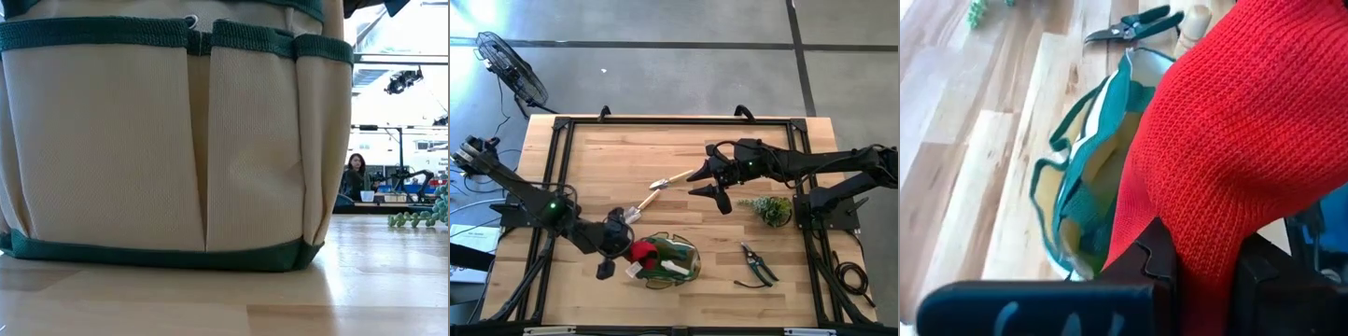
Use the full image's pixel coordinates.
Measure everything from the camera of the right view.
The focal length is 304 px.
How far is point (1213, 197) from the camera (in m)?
0.068
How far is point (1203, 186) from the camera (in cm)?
6.8
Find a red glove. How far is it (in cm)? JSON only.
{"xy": [1273, 121], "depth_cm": 6.4}
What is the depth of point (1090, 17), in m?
0.452
